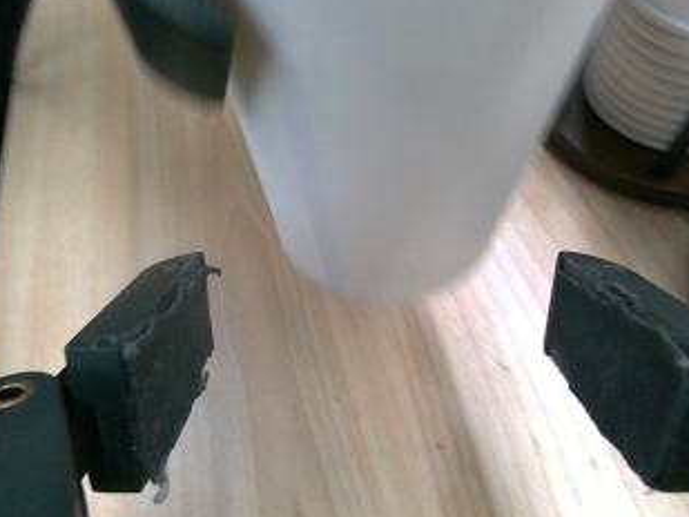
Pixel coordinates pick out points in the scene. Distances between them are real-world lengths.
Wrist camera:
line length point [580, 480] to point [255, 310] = 13 cm
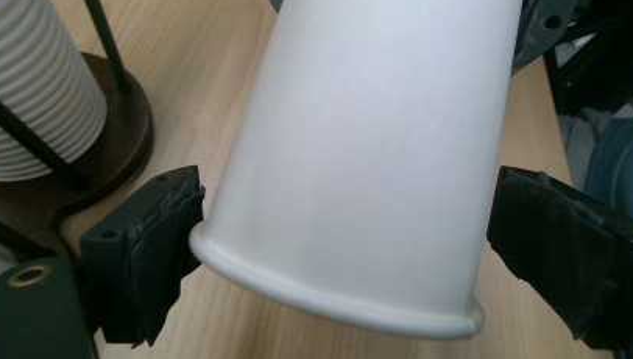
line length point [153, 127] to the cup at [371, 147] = 18 cm
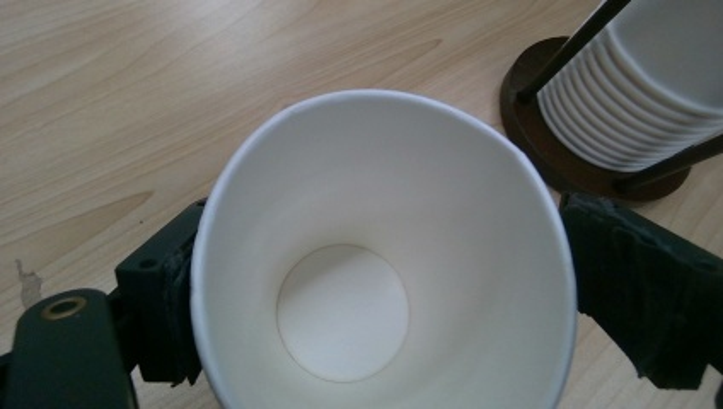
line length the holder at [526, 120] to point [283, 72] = 13 cm
